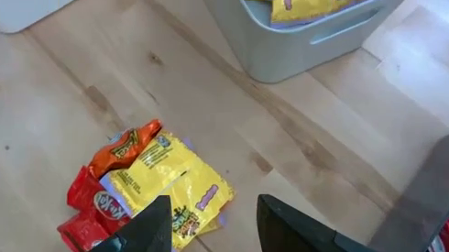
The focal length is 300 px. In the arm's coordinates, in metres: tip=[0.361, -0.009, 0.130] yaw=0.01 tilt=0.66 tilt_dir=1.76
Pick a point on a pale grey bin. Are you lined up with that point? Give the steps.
Pale grey bin: at (278, 53)
Going straight down, the gripper lands at: (230, 233)
Gap right in the image ≈ 0.040 m
Gap up in the image ≈ 0.127 m
Image right, in the arm's axes = (cos(yaw), sin(yaw)) = (cos(0.01), sin(0.01)) = (1.000, 0.010)
Image up, in the arm's axes = (-sin(yaw), cos(yaw)) = (-0.010, 1.000)
Move = gap right · image right + gap up · image up = 0.040 · (1.000, 0.010) + 0.127 · (-0.010, 1.000) = (0.039, 0.127) m
New position = tip + move = (0.361, -0.009) + (0.039, 0.127) = (0.400, 0.118) m
Length of the move = √(0.039² + 0.127²) = 0.133 m
Lined up (within 0.02 m)? 0.133 ≥ 0.02, so no
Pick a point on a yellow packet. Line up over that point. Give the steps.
Yellow packet: at (314, 10)
Going straight down, the gripper lands at: (230, 233)
Gap right in the image ≈ 0.085 m
Gap up in the image ≈ 0.201 m
Image right, in the arm's axes = (cos(yaw), sin(yaw)) = (cos(0.01), sin(0.01)) = (1.000, 0.010)
Image up, in the arm's axes = (-sin(yaw), cos(yaw)) = (-0.010, 1.000)
Move = gap right · image right + gap up · image up = 0.085 · (1.000, 0.010) + 0.201 · (-0.010, 1.000) = (0.083, 0.202) m
New position = tip + move = (0.361, -0.009) + (0.083, 0.202) = (0.444, 0.193) m
Length of the move = √(0.083² + 0.202²) = 0.218 m
Lined up to begin with (within 0.02 m)? 0.218 ≥ 0.02, so no
